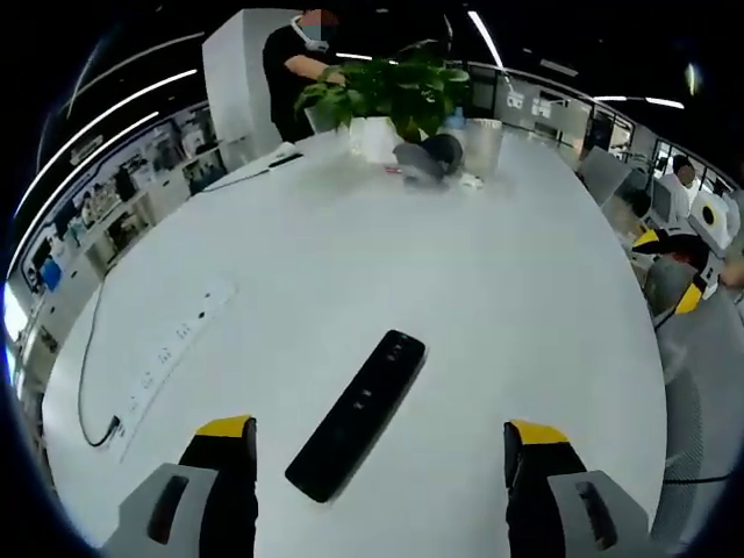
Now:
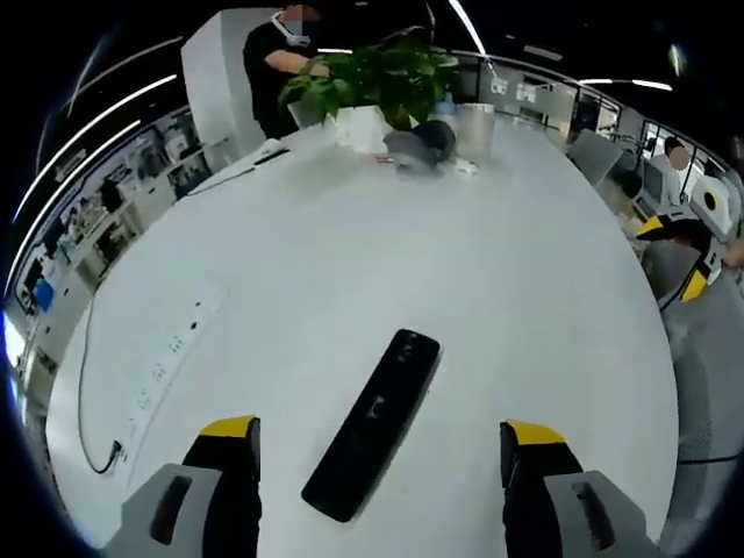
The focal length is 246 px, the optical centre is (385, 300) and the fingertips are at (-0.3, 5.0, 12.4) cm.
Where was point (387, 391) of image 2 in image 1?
[374, 386]
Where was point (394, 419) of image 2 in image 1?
[377, 411]
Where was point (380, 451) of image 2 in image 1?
[362, 438]
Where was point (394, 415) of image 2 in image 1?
[378, 408]
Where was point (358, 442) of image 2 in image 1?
[340, 429]
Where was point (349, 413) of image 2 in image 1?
[335, 402]
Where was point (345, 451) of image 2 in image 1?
[330, 437]
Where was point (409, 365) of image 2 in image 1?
[396, 364]
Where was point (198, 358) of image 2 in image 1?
[204, 347]
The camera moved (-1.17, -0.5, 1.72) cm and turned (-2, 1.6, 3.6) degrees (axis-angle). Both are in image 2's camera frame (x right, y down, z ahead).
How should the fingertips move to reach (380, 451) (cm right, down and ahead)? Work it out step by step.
Same point in image 1: (362, 438)
Lens distortion: too large to triangulate
Depth: about 14.1 cm
Right of the camera: about -0.3 cm
Down from the camera: about 10.0 cm
Offset = (right, down, depth) - fingertips = (-0.3, 10.0, 14.1) - (-0.3, 5.0, 12.4) = (0.0, 5.0, 1.7) cm
Between the fingers? no
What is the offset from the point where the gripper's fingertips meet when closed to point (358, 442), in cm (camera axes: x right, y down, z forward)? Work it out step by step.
Same point in image 1: (340, 429)
Lens distortion: too large to triangulate
Depth: about 14.4 cm
Right of the camera: about -1.8 cm
Down from the camera: about 9.4 cm
Offset = (right, down, depth) - fingertips = (-1.8, 9.4, 14.4) - (-0.3, 5.0, 12.4) = (-1.5, 4.4, 2.0) cm
Between the fingers? no
